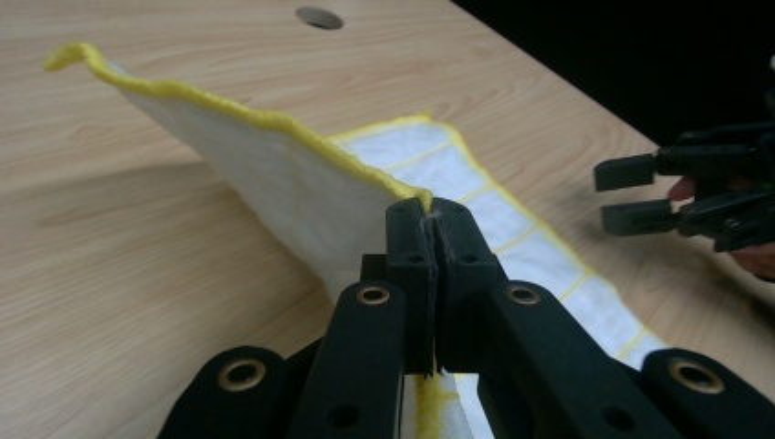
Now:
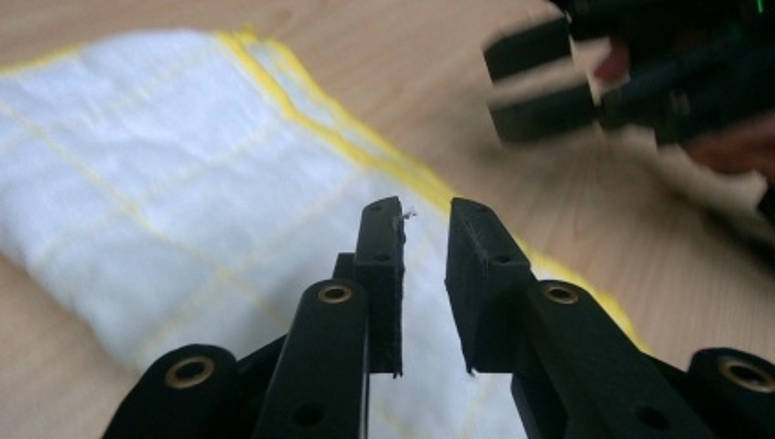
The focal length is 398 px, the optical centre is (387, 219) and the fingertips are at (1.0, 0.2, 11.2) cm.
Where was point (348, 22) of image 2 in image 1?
[486, 117]
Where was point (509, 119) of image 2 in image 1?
[613, 215]
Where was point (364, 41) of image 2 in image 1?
[498, 131]
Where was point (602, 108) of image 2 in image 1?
[678, 217]
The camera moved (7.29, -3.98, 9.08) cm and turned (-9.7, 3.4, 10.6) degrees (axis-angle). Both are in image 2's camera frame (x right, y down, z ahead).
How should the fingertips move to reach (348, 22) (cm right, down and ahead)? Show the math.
Match in image 1: (486, 117)
Lens distortion: small
With the camera's turn undone = (486, 117) rotated by (9.7, -3.4, -10.6) degrees = (439, 28)
Parallax in x = 439 - 348 = 91 px
Pixels from centre = 439 - 387 = 52 px
Depth = (focal length · move right - pixels from centre · move ahead) / parallax = (398 · 7.29 - 52 · 9.08) / 91 = (2901.42 - 472.16) / 91 = 2429.26 / 91 = 26.7 cm
Right of the camera = (x - centre x) · depth / focal length = (348 - 387) · 26.7 / 398 = -2.6 cm
Down from the camera = (y - centre y) · depth / focal length = (22 - 219) · 26.7 / 398 = -13.2 cm
From the fingertips = (right, down, depth) - fingertips = (-2.6, -13.2, 26.7) - (1.0, 0.2, 11.2) = (-3.6, -13.4, 15.5) cm
Is that point where the fingertips would close? no
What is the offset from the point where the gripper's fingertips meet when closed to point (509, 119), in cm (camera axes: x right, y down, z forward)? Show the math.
Match in image 1: (613, 215)
Lens distortion: small
With the camera's turn undone = (613, 215) rotated by (9.7, -3.4, -10.6) degrees = (577, 109)
Parallax in x = 577 - 509 = 68 px
Pixels from centre = 577 - 387 = 190 px
Depth = (focal length · move right - pixels from centre · move ahead) / parallax = (398 · 7.29 - 190 · 9.08) / 68 = (2901.42 - 1725.2) / 68 = 1176.22 / 68 = 17.3 cm
Right of the camera = (x - centre x) · depth / focal length = (509 - 387) · 17.3 / 398 = 5.3 cm
Down from the camera = (y - centre y) · depth / focal length = (119 - 219) · 17.3 / 398 = -4.3 cm
From the fingertips = (right, down, depth) - fingertips = (5.3, -4.3, 17.3) - (1.0, 0.2, 11.2) = (4.3, -4.5, 6.1) cm
Is that point where the fingertips would close? no
